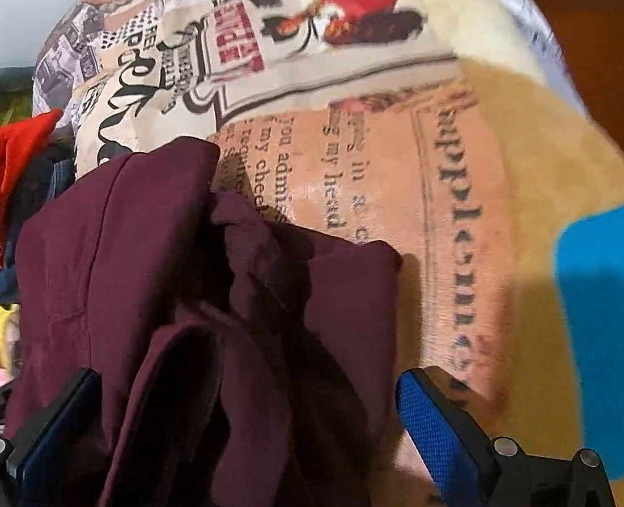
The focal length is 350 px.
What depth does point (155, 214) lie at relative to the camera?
12.1 centimetres

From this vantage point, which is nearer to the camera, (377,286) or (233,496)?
(233,496)

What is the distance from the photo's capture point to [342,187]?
0.139 m

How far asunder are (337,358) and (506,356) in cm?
6.3

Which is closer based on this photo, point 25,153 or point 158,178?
point 158,178

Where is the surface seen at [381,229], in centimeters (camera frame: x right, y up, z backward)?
(2.7, 0.9, -13.2)

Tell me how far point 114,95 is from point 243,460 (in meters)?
0.346

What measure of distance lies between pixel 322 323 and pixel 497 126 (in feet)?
0.373

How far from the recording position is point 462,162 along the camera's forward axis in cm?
12.9

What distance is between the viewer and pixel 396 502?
3.86 inches

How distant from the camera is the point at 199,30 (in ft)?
1.034

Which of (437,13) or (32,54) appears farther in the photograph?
(32,54)

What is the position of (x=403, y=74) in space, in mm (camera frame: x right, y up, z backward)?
(52, 95, -166)

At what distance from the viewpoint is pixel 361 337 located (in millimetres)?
112

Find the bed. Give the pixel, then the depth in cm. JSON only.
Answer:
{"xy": [457, 173], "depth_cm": 12.8}

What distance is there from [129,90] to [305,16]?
18.7cm

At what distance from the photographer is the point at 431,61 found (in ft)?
0.562

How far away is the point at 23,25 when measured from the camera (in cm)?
87.0
